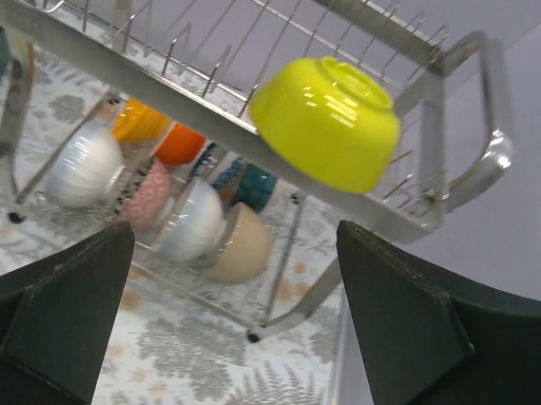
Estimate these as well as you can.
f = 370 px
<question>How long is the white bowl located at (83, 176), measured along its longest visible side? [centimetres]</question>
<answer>~11 centimetres.</answer>
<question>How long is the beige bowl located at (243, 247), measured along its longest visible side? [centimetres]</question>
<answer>~10 centimetres.</answer>
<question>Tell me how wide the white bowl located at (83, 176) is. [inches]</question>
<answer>~3 inches.</answer>
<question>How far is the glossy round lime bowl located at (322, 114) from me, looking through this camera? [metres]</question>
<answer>~0.23 metres.</answer>
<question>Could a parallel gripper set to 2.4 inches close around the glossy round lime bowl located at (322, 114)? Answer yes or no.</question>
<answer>No.</answer>
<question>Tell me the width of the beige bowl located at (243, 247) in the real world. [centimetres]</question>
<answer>~7 centimetres.</answer>
